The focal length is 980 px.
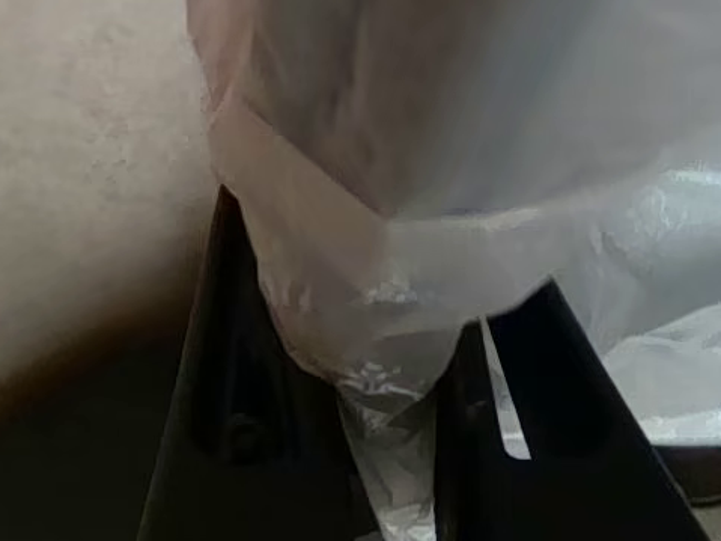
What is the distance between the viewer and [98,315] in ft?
1.971

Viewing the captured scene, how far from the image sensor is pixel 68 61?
0.438 metres

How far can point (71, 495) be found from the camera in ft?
1.698

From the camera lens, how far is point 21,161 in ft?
1.563

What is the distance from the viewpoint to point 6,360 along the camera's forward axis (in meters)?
0.603

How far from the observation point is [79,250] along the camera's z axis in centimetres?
54.9

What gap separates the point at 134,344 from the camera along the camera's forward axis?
25.21 inches

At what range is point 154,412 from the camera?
0.553 metres
